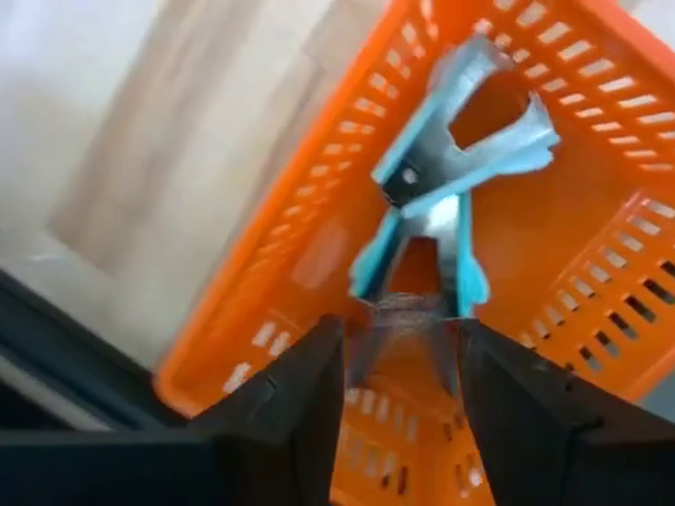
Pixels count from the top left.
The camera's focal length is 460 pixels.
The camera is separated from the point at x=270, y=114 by 0.20 m.
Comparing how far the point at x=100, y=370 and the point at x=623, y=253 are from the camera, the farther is the point at x=100, y=370.
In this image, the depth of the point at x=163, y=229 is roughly 0.23 m.
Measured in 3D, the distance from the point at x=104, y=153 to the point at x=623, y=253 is 0.23 m.
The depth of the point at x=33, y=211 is 0.23 m.
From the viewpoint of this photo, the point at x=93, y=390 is 0.25 m away.
